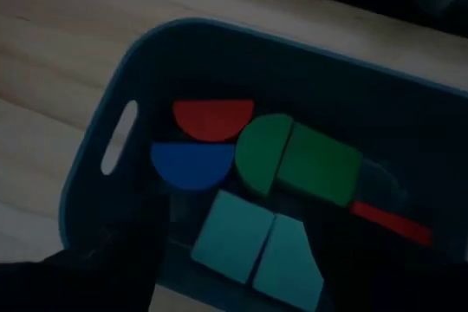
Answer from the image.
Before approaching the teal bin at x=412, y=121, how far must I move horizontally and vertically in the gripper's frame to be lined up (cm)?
right: 7.4 cm, up: 2.8 cm
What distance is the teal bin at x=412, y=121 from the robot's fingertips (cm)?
approximately 8.2 cm
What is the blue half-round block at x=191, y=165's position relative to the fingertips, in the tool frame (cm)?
left: 2.0 cm, up: 0.9 cm, forward: 2.1 cm
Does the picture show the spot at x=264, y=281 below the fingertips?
yes
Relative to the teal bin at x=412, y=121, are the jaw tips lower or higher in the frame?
lower
